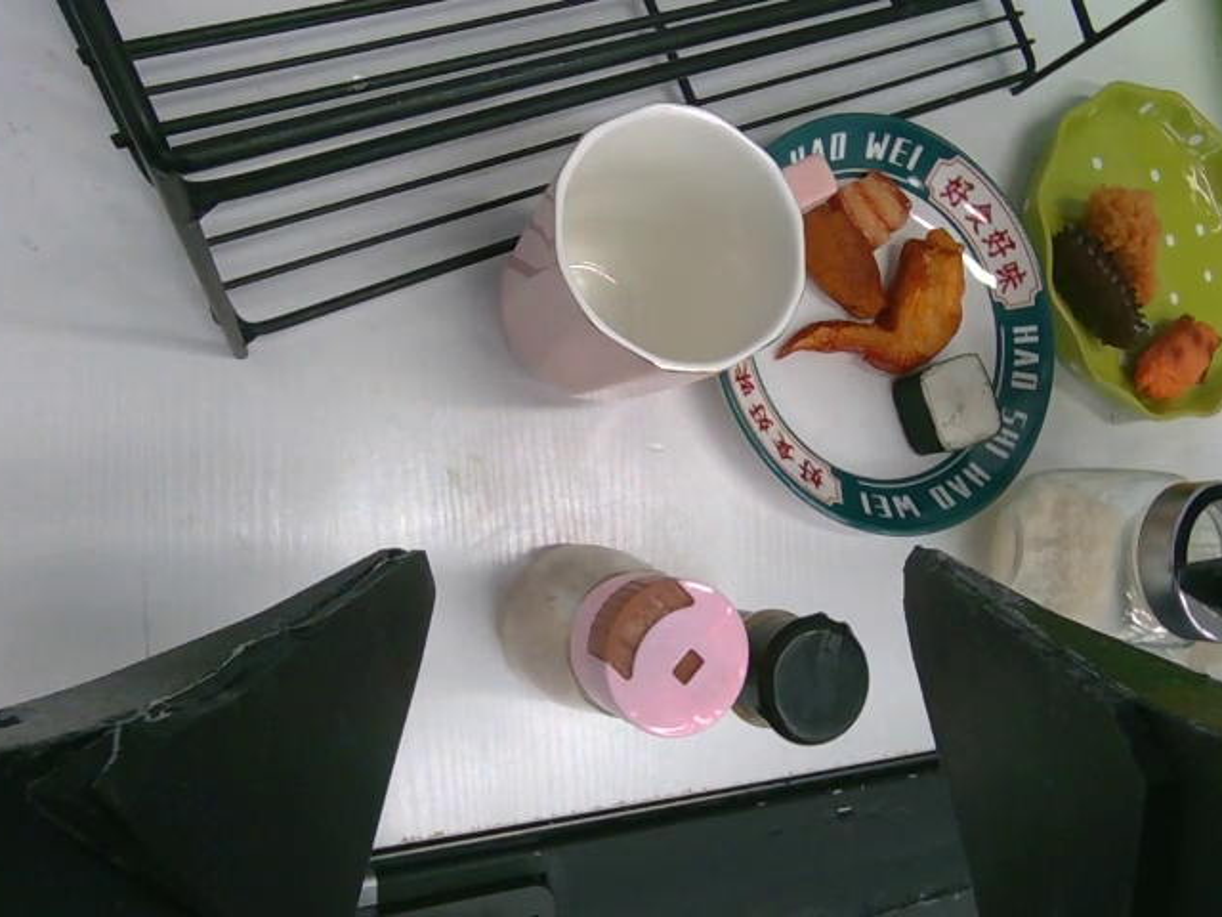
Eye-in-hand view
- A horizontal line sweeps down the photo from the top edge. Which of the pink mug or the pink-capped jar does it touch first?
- the pink mug
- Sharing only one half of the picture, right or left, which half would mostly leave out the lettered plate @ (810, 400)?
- left
